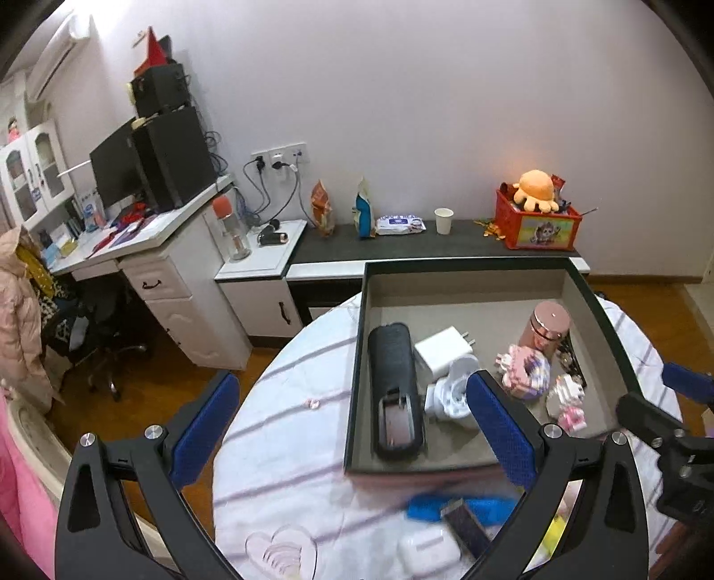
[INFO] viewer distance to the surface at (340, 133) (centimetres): 93.4
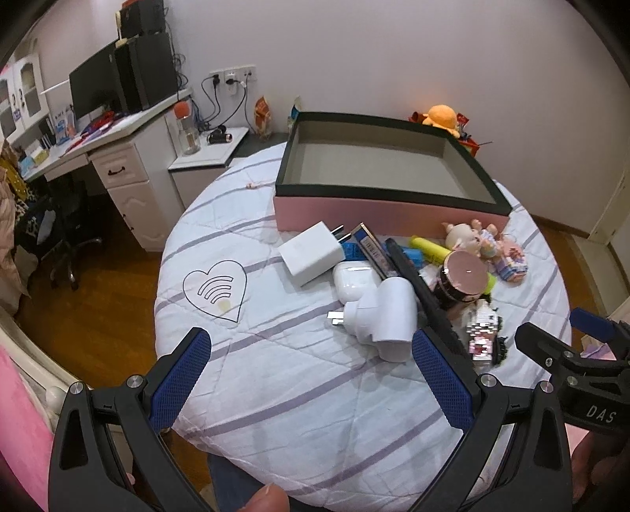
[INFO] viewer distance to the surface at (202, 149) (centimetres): 98.4
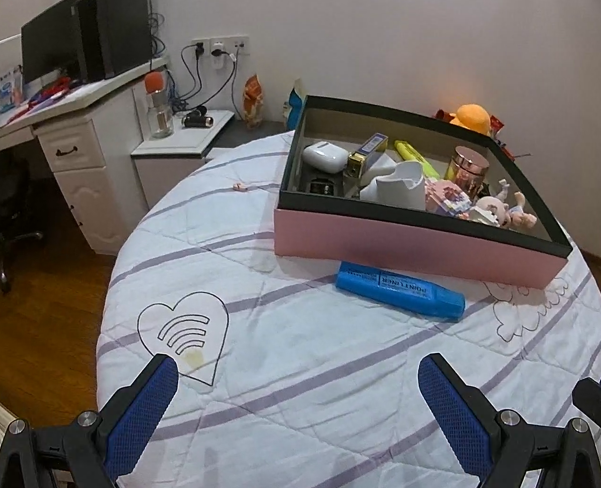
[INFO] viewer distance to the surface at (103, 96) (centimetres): 70.3
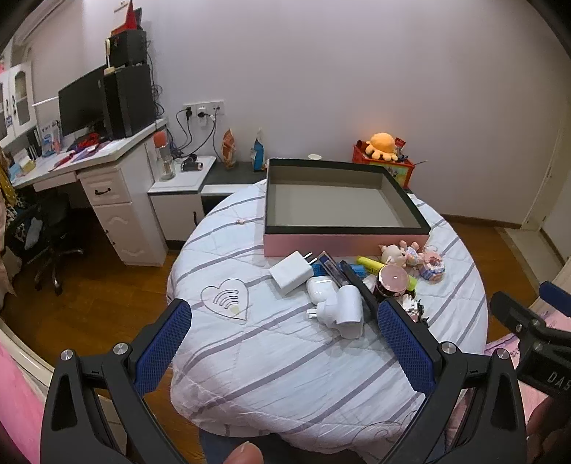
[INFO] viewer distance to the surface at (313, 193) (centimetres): 48.2
